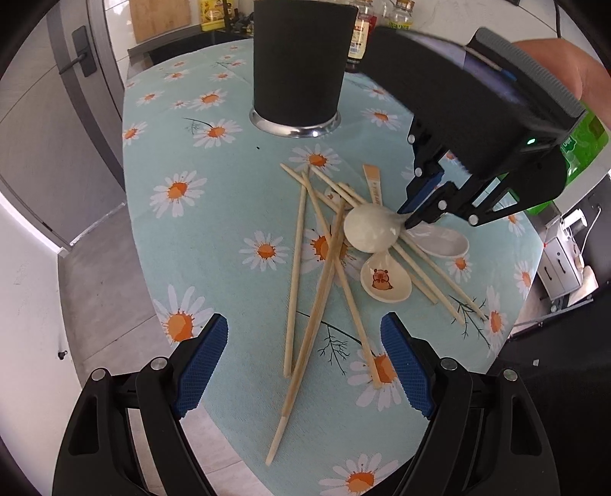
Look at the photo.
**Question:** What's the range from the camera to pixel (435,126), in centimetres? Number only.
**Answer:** 6.1

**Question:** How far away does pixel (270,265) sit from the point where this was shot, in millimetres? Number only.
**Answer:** 183

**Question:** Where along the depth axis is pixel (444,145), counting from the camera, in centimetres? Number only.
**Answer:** 6.1

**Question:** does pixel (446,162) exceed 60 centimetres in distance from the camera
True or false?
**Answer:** False

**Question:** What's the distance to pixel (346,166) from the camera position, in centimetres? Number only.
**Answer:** 23.8

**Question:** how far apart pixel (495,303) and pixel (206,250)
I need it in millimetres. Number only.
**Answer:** 286

